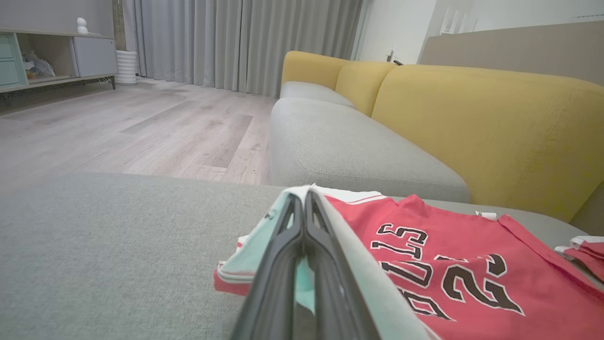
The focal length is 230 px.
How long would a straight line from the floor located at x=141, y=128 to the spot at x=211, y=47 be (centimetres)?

distance from the floor located at x=141, y=128 to the spot at x=211, y=47 is roughly 216.9 centimetres

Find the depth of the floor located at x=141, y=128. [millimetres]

Looking through the camera, the floor located at x=141, y=128 is about 1501 millimetres away.

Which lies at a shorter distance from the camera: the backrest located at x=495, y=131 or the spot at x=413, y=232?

In this photo, of the backrest located at x=495, y=131 and the spot at x=413, y=232, the one closer to the camera is the spot at x=413, y=232.

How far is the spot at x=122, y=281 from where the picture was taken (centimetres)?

The camera is separated from the spot at x=122, y=281 by 19.1 centimetres.

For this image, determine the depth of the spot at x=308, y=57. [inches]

The estimated depth of the spot at x=308, y=57 from the camera is 100.6 inches.

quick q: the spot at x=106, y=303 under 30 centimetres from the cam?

yep

